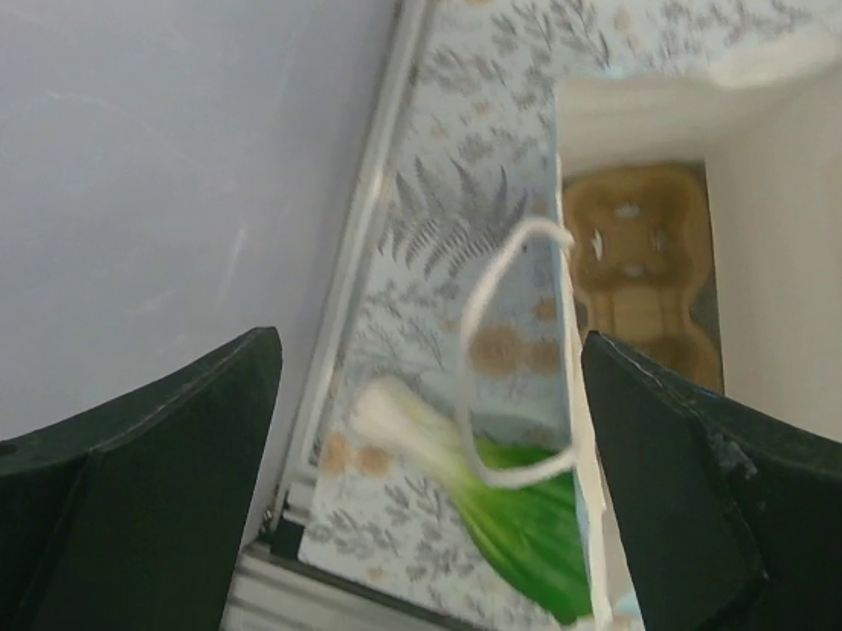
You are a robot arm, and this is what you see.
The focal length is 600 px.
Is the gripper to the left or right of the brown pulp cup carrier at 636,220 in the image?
left
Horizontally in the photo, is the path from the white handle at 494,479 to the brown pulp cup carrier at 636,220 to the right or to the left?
right
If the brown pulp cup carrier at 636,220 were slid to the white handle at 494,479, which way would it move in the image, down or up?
down
